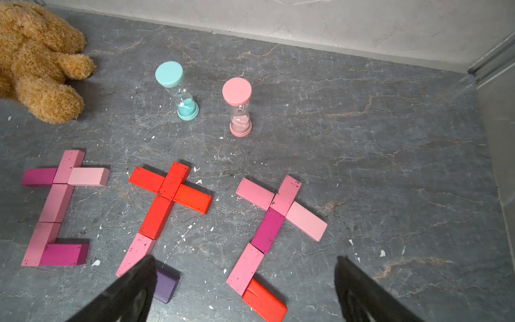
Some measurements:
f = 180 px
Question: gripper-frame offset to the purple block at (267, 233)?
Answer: 1.1 inches right, then 5.1 inches down, then 5.6 inches forward.

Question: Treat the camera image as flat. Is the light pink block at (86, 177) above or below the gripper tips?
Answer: Above.

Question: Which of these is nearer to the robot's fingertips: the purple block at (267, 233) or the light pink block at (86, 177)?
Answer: The purple block.

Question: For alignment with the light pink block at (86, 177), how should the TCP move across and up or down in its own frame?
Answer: 11.4 inches left, then 3.1 inches down.

